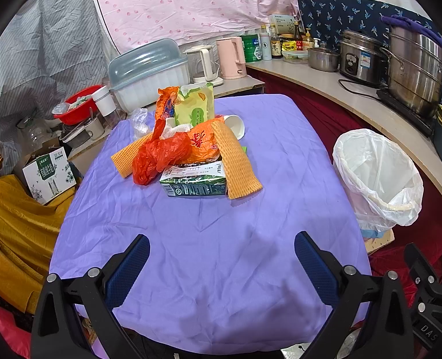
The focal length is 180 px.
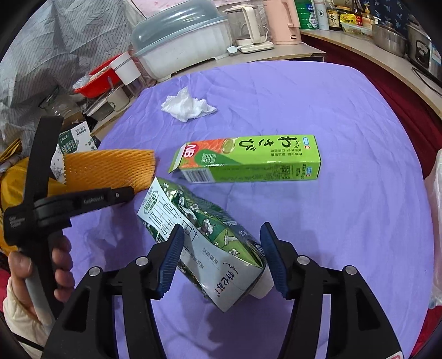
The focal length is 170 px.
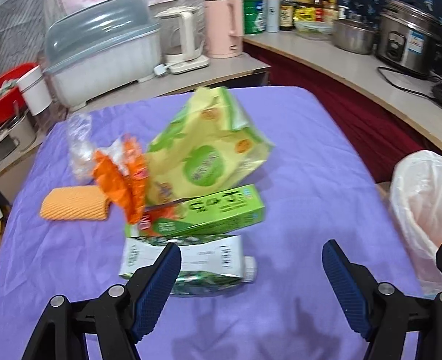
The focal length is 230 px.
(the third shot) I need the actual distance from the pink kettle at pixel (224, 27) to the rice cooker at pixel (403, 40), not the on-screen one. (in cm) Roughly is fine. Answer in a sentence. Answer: The rice cooker at pixel (403, 40) lies at a distance from the pink kettle at pixel (224, 27) of about 63 cm.
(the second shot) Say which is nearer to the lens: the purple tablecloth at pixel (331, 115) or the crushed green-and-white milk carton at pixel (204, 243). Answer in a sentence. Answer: Between the purple tablecloth at pixel (331, 115) and the crushed green-and-white milk carton at pixel (204, 243), the lens is nearest to the crushed green-and-white milk carton.
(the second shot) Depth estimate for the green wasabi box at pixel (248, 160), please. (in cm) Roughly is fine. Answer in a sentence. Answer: The estimated depth of the green wasabi box at pixel (248, 160) from the camera is 16 cm.
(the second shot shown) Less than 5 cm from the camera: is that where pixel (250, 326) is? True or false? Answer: False.
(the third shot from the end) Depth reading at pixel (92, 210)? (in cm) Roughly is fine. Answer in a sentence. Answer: Pixel (92, 210) is at a depth of 34 cm.
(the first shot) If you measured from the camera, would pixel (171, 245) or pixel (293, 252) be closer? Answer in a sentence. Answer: Comparing how far pixel (171, 245) and pixel (293, 252) are from the camera, the nearer is pixel (293, 252).
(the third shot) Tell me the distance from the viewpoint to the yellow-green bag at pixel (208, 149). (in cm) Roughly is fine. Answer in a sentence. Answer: The distance between the lens and the yellow-green bag at pixel (208, 149) is 25 cm.
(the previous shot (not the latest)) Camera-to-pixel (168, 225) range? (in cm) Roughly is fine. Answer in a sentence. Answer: The z-distance from the camera to pixel (168, 225) is 13 cm.
